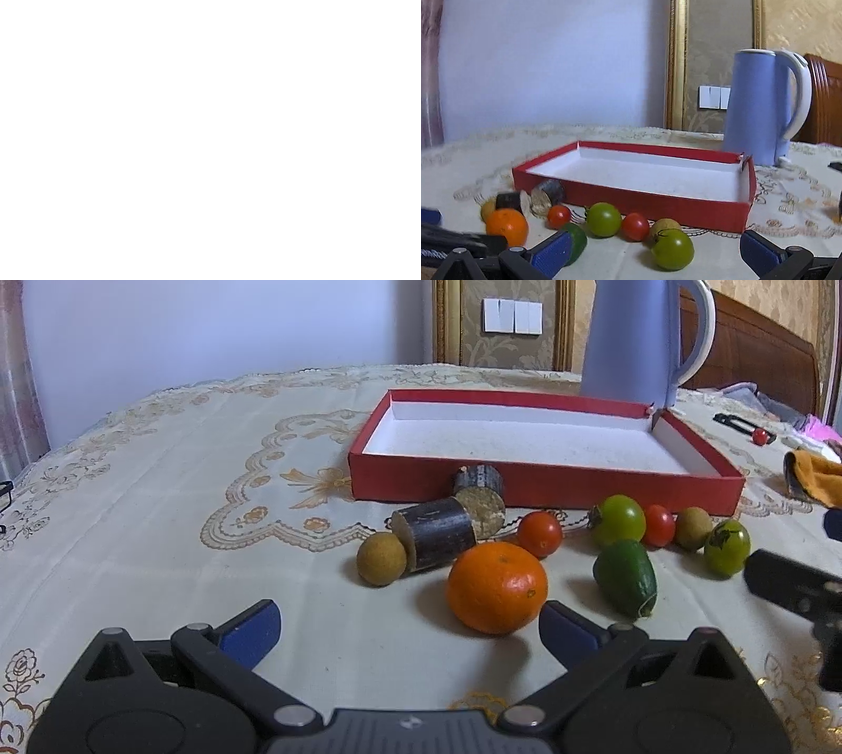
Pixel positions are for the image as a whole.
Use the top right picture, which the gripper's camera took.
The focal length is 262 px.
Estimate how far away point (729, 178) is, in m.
0.40
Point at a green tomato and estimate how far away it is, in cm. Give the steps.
Position in the image: (672, 249)
Endpoints: (652, 255), (692, 243)
Size in pixels = √((692 - 652)² + (255 - 243)²) = 42 px
Actual size ≈ 3.3 cm
Distance from the camera = focal length × actual size / size in pixels = 262 × 3.3 / 42 = 20.6 cm
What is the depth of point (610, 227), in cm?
24.2
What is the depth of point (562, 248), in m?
0.12
